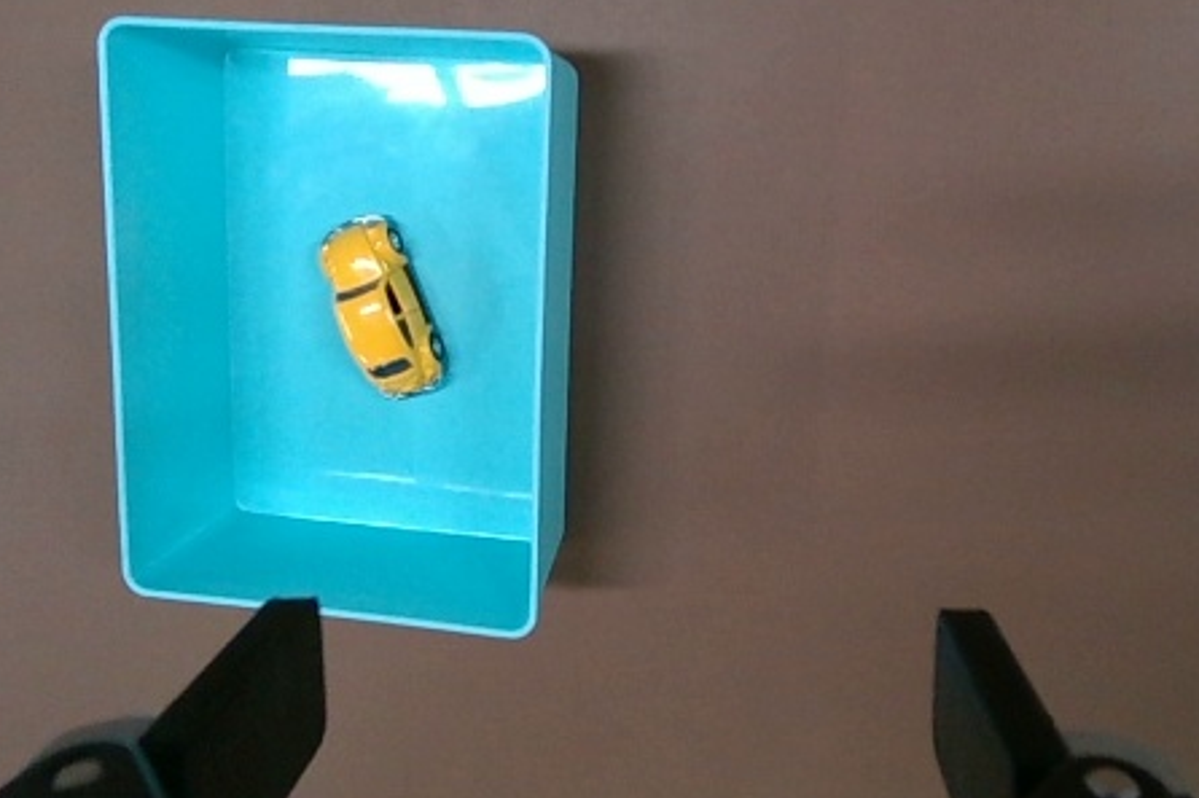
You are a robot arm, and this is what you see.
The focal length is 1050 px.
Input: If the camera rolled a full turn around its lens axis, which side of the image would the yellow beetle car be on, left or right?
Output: left
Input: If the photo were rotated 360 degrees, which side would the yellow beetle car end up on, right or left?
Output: left
